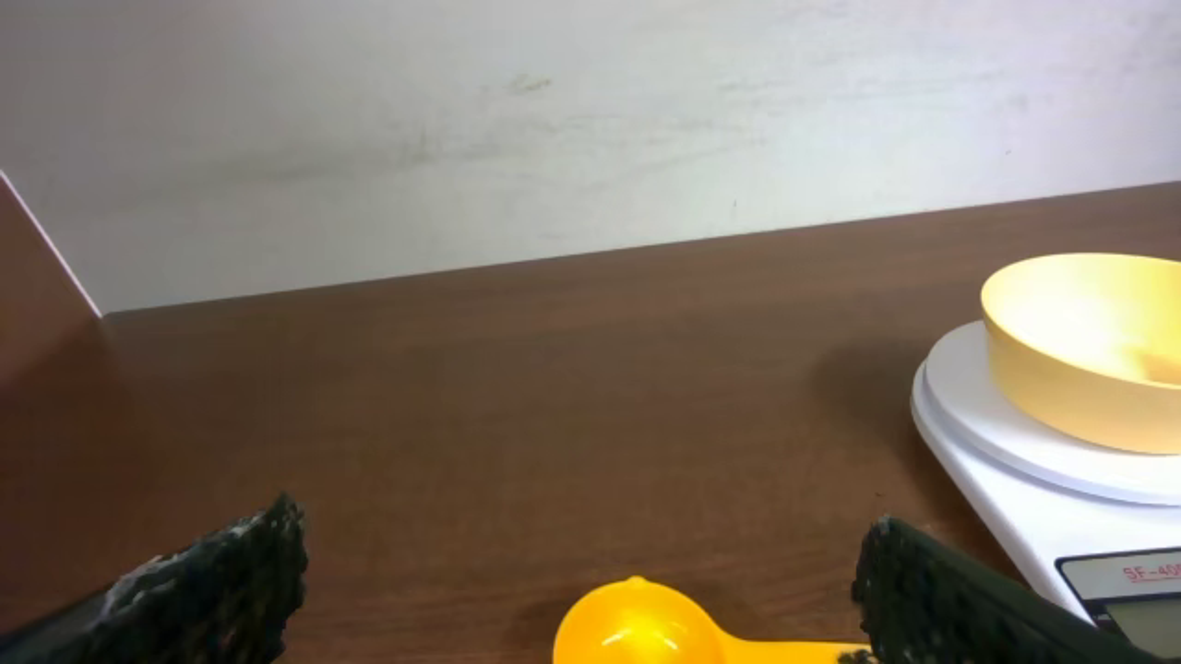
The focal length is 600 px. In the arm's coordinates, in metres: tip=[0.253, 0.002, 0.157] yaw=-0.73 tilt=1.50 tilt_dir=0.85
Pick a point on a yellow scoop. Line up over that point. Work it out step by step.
Yellow scoop: pixel (633, 624)
Spot straight below the gripper: below the picture
Offset right in the picture ≈ -0.003 m
Offset up in the picture ≈ 0.083 m
Picture right, in the arm's axes = (cos(yaw), sin(yaw)) = (cos(-0.73), sin(-0.73)) = (0.745, -0.667)
Picture up, in the arm's axes = (-sin(yaw), cos(yaw)) = (0.667, 0.745)
Move = offset right × picture right + offset up × picture up = -0.003 × (0.745, -0.667) + 0.083 × (0.667, 0.745) = (0.053, 0.064) m
Goal = tip + move = (0.253, 0.002) + (0.053, 0.064) = (0.306, 0.066) m
Length of the move = √(0.053² + 0.064²) = 0.083 m
Lined up before the move (within 0.02 m)? 0.083 ≥ 0.02, so no
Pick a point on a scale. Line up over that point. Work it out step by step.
Scale: pixel (1076, 500)
Spot straight below the gripper: below the picture
Offset right in the picture ≈ 0.193 m
Offset up in the picture ≈ 0.123 m
Picture right, in the arm's axes = (cos(yaw), sin(yaw)) = (cos(-0.73), sin(-0.73)) = (0.745, -0.667)
Picture up, in the arm's axes = (-sin(yaw), cos(yaw)) = (0.667, 0.745)
Move = offset right × picture right + offset up × picture up = 0.193 × (0.745, -0.667) + 0.123 × (0.667, 0.745) = (0.226, -0.037) m
Goal = tip + move = (0.253, 0.002) + (0.226, -0.037) = (0.479, -0.035) m
Length of the move = √(0.226² + (-0.037)²) = 0.229 m
Lined up before the move (within 0.02 m)? 0.229 ≥ 0.02, so no
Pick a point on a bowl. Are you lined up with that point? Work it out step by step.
Bowl: pixel (1080, 307)
Spot straight below the gripper: below the picture
Offset right in the picture ≈ 0.250 m
Offset up in the picture ≈ 0.220 m
Picture right, in the arm's axes = (cos(yaw), sin(yaw)) = (cos(-0.73), sin(-0.73)) = (0.745, -0.667)
Picture up, in the arm's axes = (-sin(yaw), cos(yaw)) = (0.667, 0.745)
Move = offset right × picture right + offset up × picture up = 0.250 × (0.745, -0.667) + 0.220 × (0.667, 0.745) = (0.333, -0.003) m
Goal = tip + move = (0.253, 0.002) + (0.333, -0.003) = (0.586, -0.001) m
Length of the move = √(0.333² + (-0.003)²) = 0.333 m
Lined up (within 0.02 m)? 0.333 ≥ 0.02, so no
